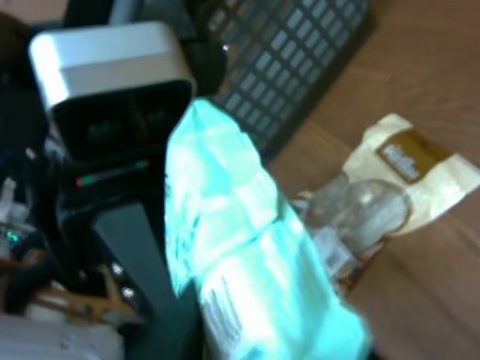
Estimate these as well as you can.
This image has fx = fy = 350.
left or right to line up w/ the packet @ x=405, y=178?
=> That's right.
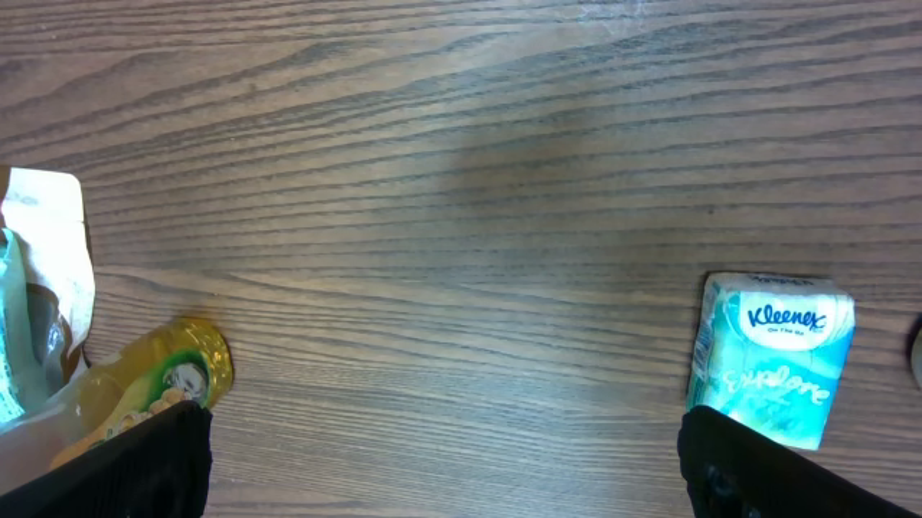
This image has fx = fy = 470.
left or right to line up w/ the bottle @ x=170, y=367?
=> That's left.
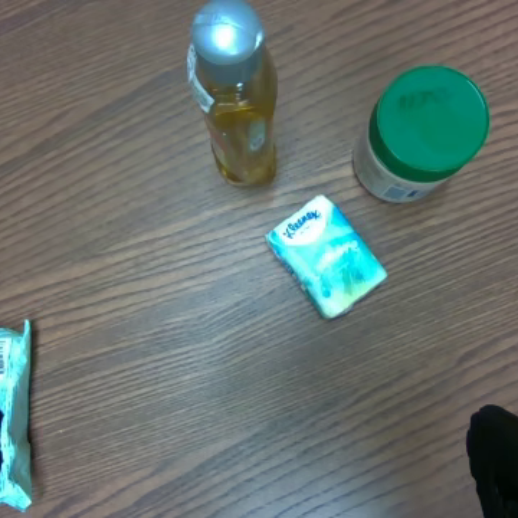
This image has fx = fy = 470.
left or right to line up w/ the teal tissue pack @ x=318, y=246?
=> That's right.
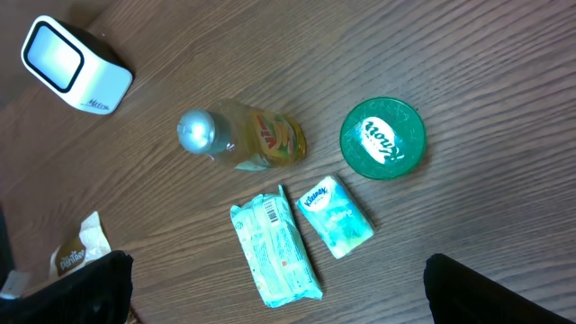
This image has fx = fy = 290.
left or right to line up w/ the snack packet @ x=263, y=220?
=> That's left.
